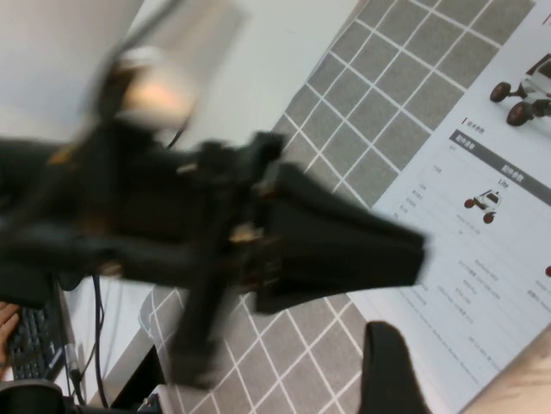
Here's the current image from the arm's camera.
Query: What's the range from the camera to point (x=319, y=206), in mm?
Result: About 200 millimetres.
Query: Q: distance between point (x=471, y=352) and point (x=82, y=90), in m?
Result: About 0.946 metres.
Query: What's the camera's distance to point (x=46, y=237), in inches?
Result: About 7.6 inches.
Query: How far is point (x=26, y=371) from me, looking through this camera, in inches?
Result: About 34.7 inches.
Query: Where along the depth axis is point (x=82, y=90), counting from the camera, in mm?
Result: About 1053 millimetres.
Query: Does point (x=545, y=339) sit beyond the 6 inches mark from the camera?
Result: Yes.
